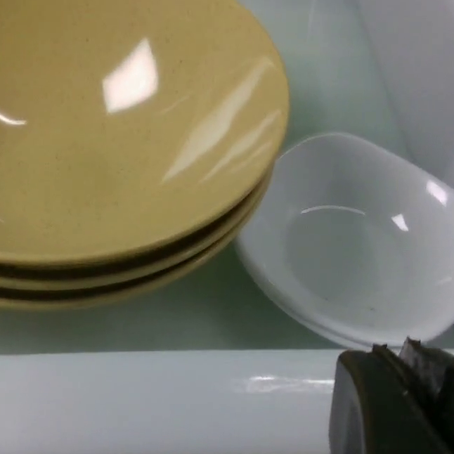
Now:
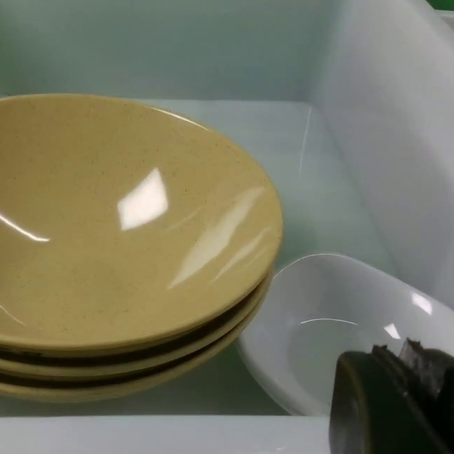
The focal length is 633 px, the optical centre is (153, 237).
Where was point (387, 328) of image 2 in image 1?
[395, 219]
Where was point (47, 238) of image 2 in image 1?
[24, 121]
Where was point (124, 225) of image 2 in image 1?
[112, 104]
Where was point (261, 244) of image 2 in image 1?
[265, 133]
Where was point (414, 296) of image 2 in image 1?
[427, 183]
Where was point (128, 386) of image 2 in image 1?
[115, 297]
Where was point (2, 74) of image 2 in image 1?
out of view
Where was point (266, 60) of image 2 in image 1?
out of view
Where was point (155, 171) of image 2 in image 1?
[146, 37]
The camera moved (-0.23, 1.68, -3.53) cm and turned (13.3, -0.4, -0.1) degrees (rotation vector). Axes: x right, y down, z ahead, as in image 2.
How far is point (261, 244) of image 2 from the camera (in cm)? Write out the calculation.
In image 1: (265, 133)
Lens distortion: small
Corrected for the turn = (265, 133) rotated by (-13.3, 0.4, 0.1) degrees = (268, 281)
Parallax in y = 281 − 244 = 37 px
Pixels from centre = 281 − 237 = 44 px
Depth = (focal length × move down − pixels from centre × move ahead) ÷ parallax = (633 × 1.68 − 44 × (-3.53)) ÷ 37 = (1063.44 − (-155.32)) ÷ 37 = 1218.76 ÷ 37 = 32.9 cm
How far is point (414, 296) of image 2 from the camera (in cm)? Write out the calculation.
In image 1: (427, 183)
Lens distortion: small
Corrected for the turn = (427, 183) rotated by (-13.3, 0.4, 0.1) degrees = (434, 331)
Parallax in y = 331 − 296 = 35 px
Pixels from centre = 331 − 237 = 94 px
Depth = (focal length × move down − pixels from centre × move ahead) ÷ parallax = (633 × 1.68 − 94 × (-3.53)) ÷ 35 = (1063.44 − (-331.82)) ÷ 35 = 1395.26 ÷ 35 = 39.9 cm
